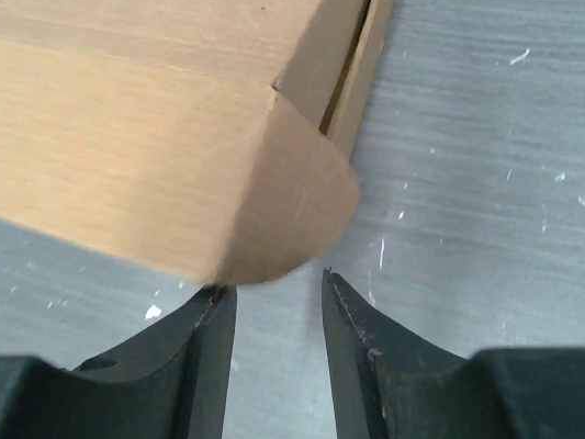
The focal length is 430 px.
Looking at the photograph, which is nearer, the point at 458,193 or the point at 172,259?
the point at 172,259

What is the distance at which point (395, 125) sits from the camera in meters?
0.26

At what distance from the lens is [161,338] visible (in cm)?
8.7

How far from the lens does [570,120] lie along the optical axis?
0.24m

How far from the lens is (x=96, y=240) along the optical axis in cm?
12.0

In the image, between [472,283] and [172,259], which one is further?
[472,283]

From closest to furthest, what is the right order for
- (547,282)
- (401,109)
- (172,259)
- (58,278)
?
(172,259) < (547,282) < (401,109) < (58,278)

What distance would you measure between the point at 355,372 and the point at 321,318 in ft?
0.59

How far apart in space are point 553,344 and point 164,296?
0.23 m

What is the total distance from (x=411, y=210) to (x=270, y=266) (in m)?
0.14

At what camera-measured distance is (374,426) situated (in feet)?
0.21

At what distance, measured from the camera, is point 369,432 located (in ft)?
0.23

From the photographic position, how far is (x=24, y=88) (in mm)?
142

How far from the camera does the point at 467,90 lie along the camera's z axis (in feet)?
0.83

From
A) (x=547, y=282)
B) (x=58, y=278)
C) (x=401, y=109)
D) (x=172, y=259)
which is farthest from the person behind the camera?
(x=58, y=278)

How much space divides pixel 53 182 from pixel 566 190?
0.24 meters

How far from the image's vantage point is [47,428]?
0.127ft

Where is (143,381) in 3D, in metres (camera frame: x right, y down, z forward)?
(-0.019, 0.021, 0.055)

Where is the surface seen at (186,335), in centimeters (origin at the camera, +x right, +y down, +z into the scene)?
(-2.2, 2.4, 8.9)

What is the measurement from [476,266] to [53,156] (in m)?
0.21

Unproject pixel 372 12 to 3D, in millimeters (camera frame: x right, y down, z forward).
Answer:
(39, -100, 209)

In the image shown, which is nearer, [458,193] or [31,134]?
[31,134]

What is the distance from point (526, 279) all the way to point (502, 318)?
25 mm
